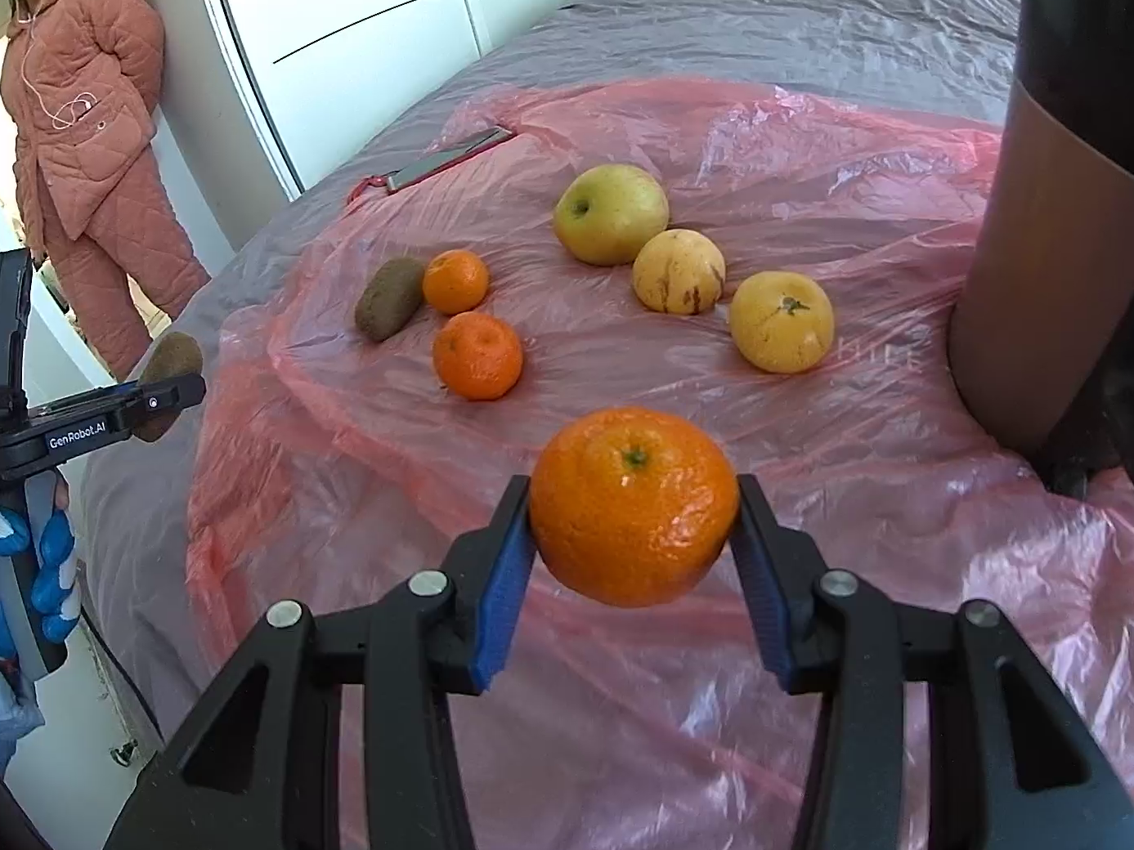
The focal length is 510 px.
Of the sheet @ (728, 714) and the orange mandarin, the more remote from the camera is the sheet.
A grasp on the orange mandarin requires a jaw opening of about 4 centimetres.
